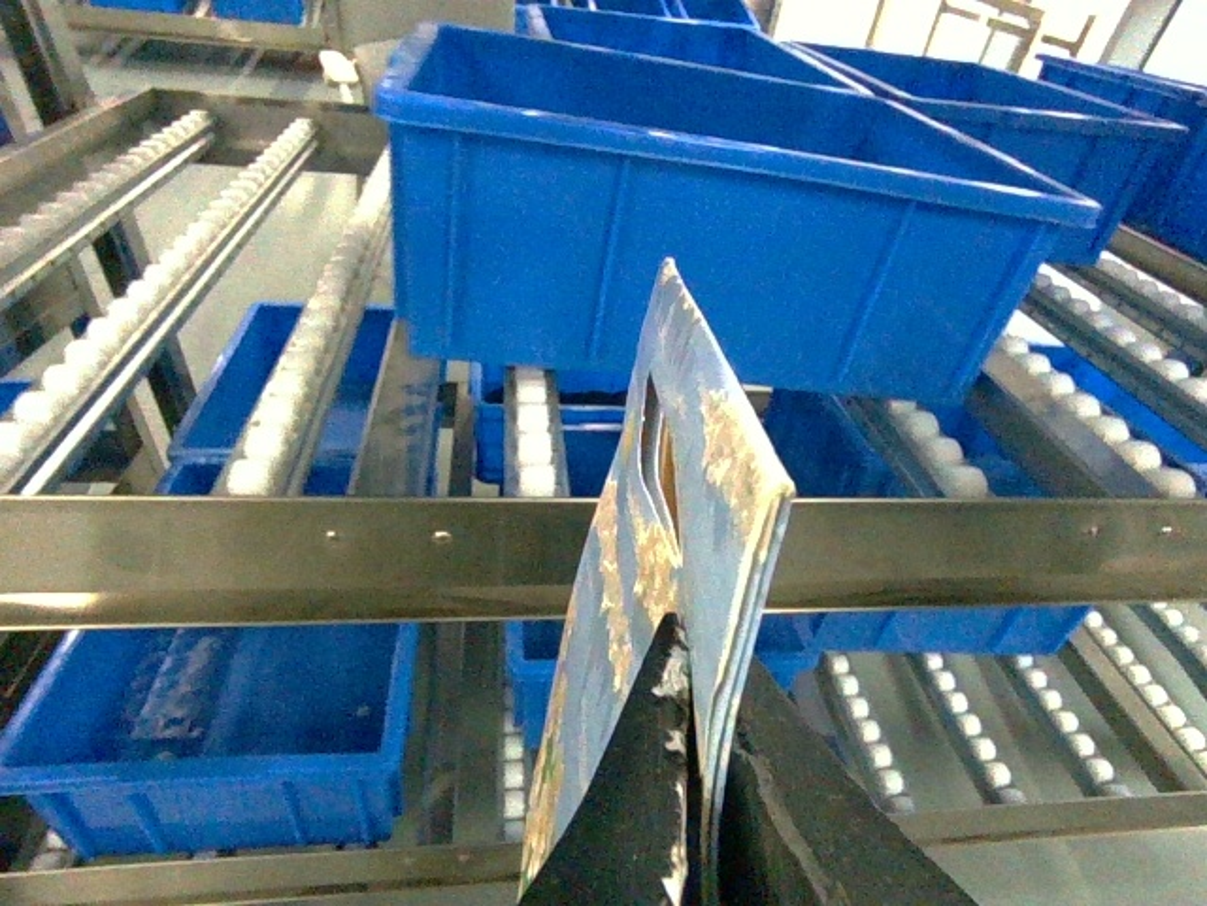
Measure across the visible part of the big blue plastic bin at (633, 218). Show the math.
True size ≈ 44.0 cm
Edge pixels: (395, 184), (1030, 275)
Apparent size = √((1030 - 395)² + (275 - 184)²) = 641 px
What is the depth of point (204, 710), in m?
0.937
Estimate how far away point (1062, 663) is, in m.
1.189
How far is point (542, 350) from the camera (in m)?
0.533
